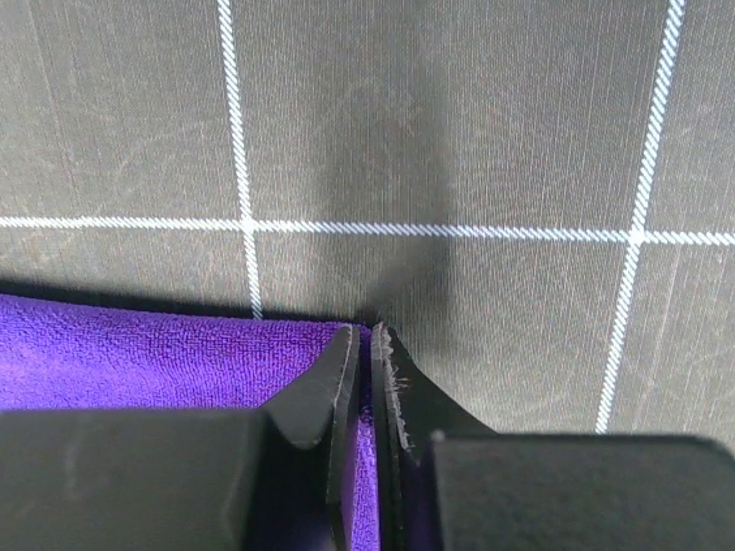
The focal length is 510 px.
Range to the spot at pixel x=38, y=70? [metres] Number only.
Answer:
0.141
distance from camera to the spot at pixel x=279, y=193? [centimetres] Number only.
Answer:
14.2
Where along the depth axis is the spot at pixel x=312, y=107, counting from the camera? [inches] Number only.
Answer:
5.2
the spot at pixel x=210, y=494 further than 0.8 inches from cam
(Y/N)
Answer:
Y
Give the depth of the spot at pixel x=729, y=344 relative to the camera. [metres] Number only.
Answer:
0.134
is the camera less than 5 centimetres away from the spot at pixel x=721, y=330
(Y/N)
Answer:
N
